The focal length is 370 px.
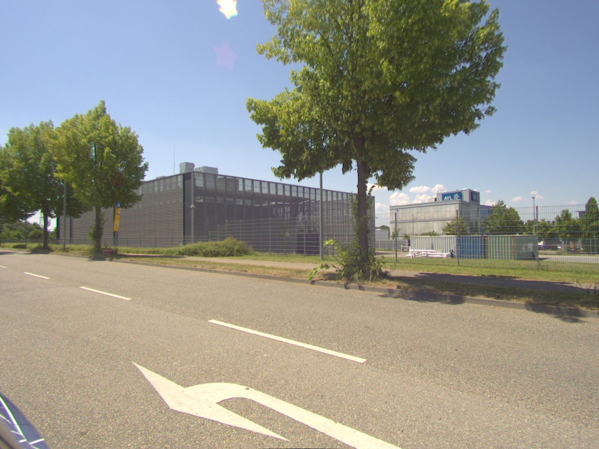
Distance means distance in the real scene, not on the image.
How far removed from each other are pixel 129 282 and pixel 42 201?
2381 cm

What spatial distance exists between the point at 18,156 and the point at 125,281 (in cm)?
2301

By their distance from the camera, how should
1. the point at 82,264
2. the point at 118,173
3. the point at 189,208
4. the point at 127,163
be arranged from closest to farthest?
1. the point at 82,264
2. the point at 118,173
3. the point at 127,163
4. the point at 189,208

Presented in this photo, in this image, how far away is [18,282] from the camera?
1136 cm

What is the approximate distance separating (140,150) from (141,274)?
11731 mm

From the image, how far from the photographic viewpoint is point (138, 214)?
143 ft

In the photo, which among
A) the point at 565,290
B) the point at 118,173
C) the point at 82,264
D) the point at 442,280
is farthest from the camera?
the point at 118,173

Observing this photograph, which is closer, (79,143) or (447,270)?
(447,270)

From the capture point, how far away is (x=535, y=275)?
1055 centimetres

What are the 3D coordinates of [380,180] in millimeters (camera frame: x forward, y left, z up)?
(11635, -2541, 1336)

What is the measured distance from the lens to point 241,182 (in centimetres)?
4064

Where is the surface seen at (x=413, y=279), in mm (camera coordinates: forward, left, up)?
(9332, -2860, -1341)

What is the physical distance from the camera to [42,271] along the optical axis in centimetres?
1482

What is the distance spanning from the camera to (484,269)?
1192cm

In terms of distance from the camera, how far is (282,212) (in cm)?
4498

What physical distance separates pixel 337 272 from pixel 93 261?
44.9 ft

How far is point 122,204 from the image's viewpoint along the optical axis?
21698mm

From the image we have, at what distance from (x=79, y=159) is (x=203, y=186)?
55.9ft

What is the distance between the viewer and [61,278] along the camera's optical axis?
40.1 feet

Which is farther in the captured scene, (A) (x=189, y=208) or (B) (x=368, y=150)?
(A) (x=189, y=208)

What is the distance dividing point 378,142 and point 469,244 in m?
30.8

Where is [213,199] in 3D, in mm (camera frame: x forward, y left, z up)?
(37733, 8697, 2466)
